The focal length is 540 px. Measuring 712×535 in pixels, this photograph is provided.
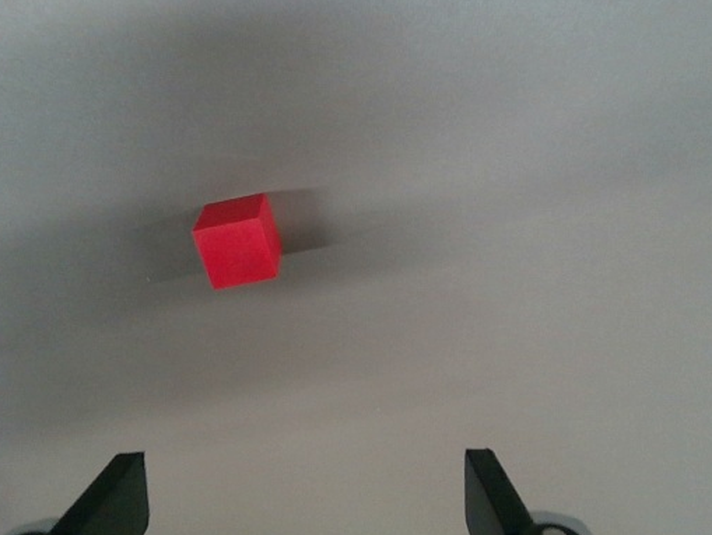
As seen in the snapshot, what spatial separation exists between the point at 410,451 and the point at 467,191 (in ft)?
0.645

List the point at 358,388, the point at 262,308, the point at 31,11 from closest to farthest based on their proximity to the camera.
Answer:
the point at 31,11, the point at 262,308, the point at 358,388

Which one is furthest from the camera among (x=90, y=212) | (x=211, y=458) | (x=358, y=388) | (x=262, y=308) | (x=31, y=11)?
(x=211, y=458)

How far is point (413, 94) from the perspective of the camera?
0.270 metres

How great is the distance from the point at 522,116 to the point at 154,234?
0.680 ft

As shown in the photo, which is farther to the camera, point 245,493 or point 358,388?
point 245,493

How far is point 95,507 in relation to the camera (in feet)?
0.389

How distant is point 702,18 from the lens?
0.259 meters

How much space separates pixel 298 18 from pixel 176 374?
0.226 m

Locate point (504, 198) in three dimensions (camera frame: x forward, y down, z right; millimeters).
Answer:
(298, -38, 81)

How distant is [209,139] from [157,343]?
0.136 metres

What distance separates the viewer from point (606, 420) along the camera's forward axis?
381 millimetres

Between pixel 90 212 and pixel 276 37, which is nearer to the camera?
pixel 276 37

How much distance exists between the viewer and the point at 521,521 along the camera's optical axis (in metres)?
0.115

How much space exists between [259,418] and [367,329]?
0.101 m

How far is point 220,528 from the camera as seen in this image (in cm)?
41.9

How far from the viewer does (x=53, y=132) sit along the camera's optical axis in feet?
0.885

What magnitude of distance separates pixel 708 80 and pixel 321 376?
10.62 inches

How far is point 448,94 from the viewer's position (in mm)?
270

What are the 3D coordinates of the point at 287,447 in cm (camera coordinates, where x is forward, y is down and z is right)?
(38.0, 12.6, -4.8)

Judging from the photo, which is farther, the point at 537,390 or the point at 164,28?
the point at 537,390

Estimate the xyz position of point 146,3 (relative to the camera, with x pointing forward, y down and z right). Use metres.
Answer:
(0.244, -0.121, -0.097)

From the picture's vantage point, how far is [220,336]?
1.094 ft
